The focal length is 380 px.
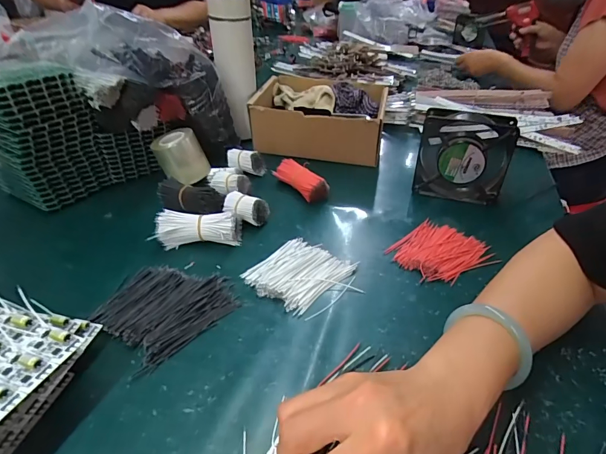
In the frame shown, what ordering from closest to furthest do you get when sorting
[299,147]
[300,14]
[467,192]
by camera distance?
[467,192]
[299,147]
[300,14]

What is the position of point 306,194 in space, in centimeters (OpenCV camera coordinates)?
(0.6, -4.5, 51.7)

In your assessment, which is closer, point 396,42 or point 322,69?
point 322,69

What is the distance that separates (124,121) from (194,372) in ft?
1.149

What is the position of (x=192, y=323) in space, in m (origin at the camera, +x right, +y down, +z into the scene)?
(-0.101, 0.089, 0.353)

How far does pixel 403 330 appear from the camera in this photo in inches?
13.81

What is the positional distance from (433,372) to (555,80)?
94.2 centimetres

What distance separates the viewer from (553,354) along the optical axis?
32.4 cm

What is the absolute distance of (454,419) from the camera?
0.228 m

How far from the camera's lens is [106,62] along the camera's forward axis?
466mm

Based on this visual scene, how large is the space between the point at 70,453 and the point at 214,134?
1.426ft

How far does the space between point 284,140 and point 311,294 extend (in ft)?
0.996

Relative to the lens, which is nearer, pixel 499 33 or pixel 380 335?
pixel 380 335

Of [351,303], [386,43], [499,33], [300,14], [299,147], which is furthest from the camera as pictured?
[300,14]

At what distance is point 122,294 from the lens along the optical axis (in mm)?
379

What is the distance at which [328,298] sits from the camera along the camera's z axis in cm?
38.4

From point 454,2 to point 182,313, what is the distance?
271.4 centimetres

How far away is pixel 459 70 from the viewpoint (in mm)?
1061

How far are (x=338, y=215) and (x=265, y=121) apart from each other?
0.655 feet

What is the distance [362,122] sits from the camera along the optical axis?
1.844 ft

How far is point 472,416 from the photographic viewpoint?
0.777 feet

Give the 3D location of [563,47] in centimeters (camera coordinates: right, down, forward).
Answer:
(70.8, -48.7, 97.7)

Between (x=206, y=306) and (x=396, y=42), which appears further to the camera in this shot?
(x=396, y=42)
